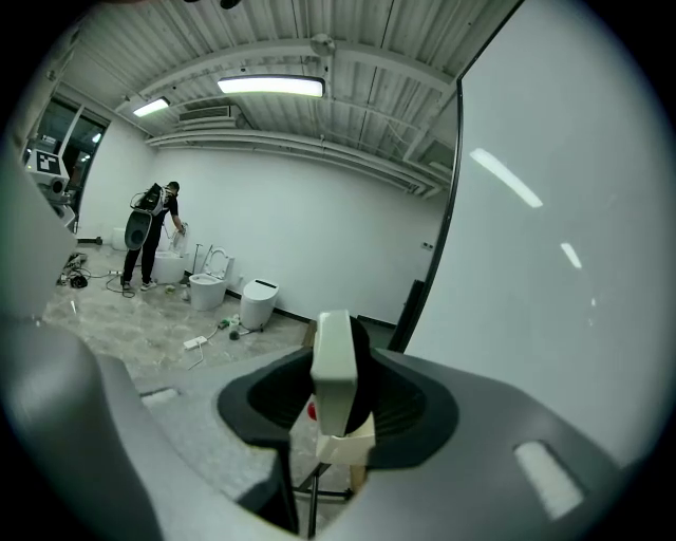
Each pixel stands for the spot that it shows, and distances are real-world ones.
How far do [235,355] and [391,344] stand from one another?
1.608 metres

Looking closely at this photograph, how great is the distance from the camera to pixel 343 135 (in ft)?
6.308

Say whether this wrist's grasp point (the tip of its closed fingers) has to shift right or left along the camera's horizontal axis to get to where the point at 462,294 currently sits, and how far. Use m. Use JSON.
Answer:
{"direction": "right", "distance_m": 0.154}

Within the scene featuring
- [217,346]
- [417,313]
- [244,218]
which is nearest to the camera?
[417,313]

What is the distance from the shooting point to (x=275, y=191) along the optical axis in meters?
2.258

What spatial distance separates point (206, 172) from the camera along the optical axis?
2.160 meters

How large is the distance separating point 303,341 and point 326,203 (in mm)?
1960

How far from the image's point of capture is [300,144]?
187.2cm

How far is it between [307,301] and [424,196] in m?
2.528

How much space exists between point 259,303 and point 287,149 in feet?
7.782

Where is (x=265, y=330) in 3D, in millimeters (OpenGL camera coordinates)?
(-940, -748, -1878)

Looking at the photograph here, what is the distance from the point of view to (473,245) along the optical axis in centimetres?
16.2

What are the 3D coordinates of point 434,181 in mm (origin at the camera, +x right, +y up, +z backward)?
(1347, 1279, -1871)

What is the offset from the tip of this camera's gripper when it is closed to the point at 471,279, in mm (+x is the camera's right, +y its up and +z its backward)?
(161, 44, -47)

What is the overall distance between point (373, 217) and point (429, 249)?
3.554 ft

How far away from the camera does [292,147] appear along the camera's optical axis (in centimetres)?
190.4

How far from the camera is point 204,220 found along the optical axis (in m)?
2.237

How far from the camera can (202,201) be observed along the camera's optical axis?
2.203 m

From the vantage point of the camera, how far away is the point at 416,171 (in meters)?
1.895

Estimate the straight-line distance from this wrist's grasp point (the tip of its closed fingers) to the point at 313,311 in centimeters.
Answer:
245.6

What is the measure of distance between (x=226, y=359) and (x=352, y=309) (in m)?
1.807

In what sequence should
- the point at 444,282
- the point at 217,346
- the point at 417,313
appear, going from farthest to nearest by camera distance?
the point at 217,346 > the point at 417,313 > the point at 444,282

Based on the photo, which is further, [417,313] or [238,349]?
[238,349]

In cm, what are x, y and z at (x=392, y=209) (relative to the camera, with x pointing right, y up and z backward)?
(84.4, 98.3, -235.1)

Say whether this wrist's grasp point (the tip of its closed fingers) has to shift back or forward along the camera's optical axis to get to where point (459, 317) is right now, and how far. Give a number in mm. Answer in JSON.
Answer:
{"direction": "forward", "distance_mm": 48}

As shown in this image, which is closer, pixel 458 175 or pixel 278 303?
pixel 458 175

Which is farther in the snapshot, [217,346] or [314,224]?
[314,224]
